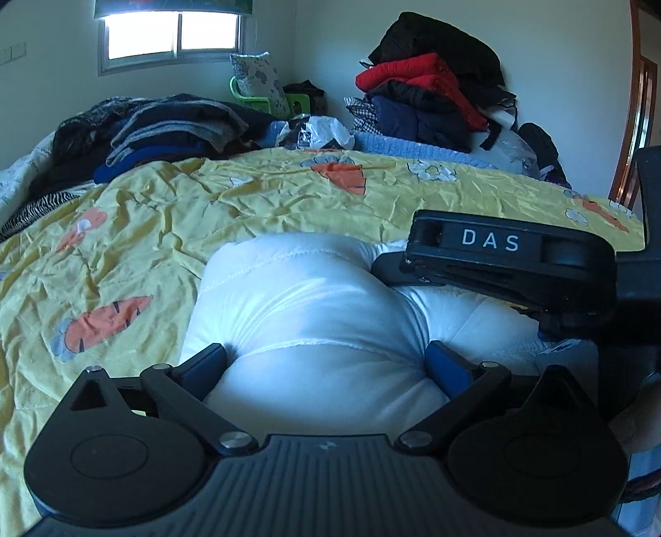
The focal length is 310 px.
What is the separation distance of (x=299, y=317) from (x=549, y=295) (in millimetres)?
109

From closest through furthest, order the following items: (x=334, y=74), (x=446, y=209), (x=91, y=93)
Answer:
(x=446, y=209) → (x=91, y=93) → (x=334, y=74)

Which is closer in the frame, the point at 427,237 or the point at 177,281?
the point at 427,237

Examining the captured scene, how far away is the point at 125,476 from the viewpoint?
0.040 meters

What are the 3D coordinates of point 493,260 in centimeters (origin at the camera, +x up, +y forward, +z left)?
(0.5, 10.7, -6.4)

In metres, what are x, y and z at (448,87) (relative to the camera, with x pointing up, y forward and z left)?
(0.861, 1.155, -0.562)

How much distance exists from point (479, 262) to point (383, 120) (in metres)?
1.377

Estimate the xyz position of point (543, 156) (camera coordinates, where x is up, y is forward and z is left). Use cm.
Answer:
(65.8, 132.7, -121.5)

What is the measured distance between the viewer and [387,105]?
4.188 feet

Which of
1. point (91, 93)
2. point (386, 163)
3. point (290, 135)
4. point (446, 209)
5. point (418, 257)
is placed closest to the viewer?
point (418, 257)

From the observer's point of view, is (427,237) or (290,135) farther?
(290,135)

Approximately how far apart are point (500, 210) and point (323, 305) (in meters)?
0.378

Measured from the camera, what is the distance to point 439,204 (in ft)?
1.286

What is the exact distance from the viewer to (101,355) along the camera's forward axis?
6.60 inches

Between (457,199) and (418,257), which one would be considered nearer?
(418,257)

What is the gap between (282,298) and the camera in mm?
135

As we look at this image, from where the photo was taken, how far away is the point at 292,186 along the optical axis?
0.405 meters

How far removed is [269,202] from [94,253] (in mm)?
212

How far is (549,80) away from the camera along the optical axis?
120.2 centimetres

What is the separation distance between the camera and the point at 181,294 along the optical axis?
0.740ft

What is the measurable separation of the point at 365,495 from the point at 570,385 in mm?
73

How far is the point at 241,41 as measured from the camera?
175.6 centimetres

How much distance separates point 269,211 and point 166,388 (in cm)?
28.3
